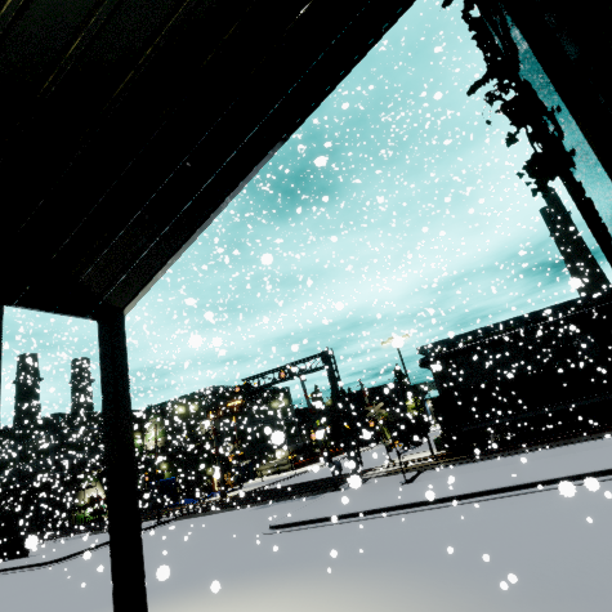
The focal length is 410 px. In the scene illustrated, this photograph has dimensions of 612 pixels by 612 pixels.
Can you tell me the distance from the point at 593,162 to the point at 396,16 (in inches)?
119

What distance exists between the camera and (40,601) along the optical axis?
1638 cm

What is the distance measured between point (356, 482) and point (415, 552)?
25.3ft

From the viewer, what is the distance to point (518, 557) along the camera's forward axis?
9537 mm

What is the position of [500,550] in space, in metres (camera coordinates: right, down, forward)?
(4.53, 5.71, 10.20)

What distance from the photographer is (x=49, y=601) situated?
16.0 meters

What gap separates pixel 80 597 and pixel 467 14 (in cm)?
2044

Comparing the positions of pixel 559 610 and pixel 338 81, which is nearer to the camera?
pixel 338 81

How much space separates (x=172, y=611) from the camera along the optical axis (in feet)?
37.3

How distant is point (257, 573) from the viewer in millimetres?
13057

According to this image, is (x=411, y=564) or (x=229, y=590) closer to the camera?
(x=411, y=564)

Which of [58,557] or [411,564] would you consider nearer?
[411,564]

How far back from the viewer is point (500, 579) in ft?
28.3

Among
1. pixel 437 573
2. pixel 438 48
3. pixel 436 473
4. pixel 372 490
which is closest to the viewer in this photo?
pixel 438 48

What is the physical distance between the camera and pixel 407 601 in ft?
28.1

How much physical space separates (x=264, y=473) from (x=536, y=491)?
5771cm

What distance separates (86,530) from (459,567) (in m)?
44.6

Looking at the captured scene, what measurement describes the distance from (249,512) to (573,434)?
67.5 ft

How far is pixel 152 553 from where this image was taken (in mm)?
21250

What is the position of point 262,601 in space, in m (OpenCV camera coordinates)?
(-1.12, 7.25, 10.54)

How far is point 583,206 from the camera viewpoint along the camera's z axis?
11.5 feet

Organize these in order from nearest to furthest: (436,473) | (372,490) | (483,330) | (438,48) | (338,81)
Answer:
(338,81) < (438,48) < (372,490) < (436,473) < (483,330)

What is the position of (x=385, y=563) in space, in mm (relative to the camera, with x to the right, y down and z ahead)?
(2033, 6649, 11164)
